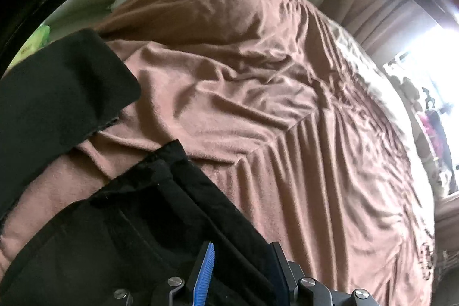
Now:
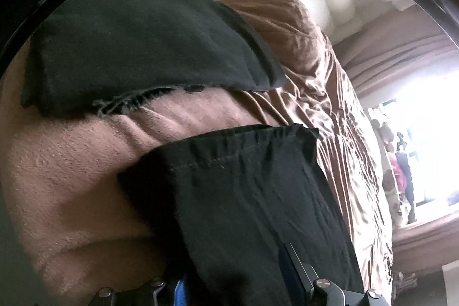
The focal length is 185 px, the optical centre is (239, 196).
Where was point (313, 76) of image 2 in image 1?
[256, 39]
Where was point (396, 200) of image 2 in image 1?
[434, 168]
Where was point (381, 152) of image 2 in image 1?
[409, 114]
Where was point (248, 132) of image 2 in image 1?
[43, 233]
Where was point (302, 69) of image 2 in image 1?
[232, 35]
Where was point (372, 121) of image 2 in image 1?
[390, 78]
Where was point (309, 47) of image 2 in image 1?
[231, 4]
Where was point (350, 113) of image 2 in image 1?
[355, 73]
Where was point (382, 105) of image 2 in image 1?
[399, 59]
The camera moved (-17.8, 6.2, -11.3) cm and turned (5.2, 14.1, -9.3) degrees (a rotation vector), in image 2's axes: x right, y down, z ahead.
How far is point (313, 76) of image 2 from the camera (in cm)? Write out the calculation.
Same point in image 1: (256, 39)
Lens distortion: too large to triangulate
Estimated depth ~ 36.8 cm
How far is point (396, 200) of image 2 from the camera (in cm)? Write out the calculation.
Same point in image 1: (434, 168)
Lens distortion: too large to triangulate
Estimated depth ~ 127.3 cm
